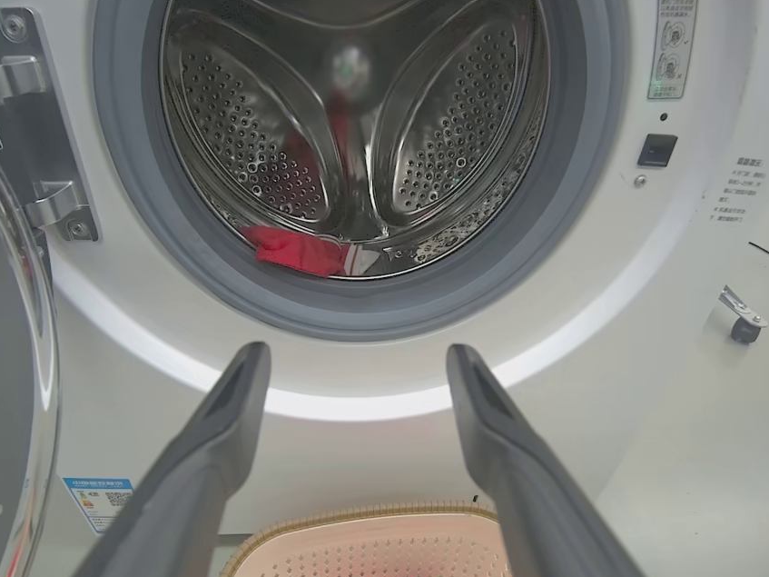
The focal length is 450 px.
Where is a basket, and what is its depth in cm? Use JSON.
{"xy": [324, 556], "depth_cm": 39.6}
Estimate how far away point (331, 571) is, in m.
0.41
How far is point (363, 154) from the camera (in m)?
0.61
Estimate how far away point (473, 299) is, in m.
0.34
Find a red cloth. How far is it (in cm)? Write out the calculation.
Position in the image: (300, 252)
Edges: (246, 237), (343, 263)
Apparent span = √((343 − 246)² + (263 − 237)²) = 100 px
True span ≈ 8.4 cm
Depth = focal length × true span / apparent span = 450 × 8.4 / 100 = 37.8 cm
